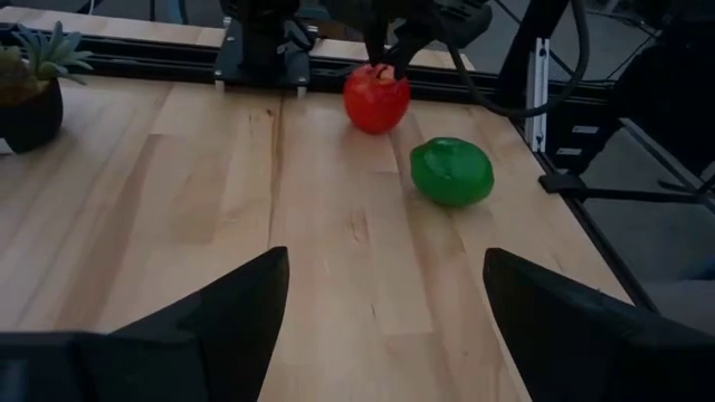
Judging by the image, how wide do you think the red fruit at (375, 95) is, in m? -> 0.077 m
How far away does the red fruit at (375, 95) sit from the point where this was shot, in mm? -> 412 mm
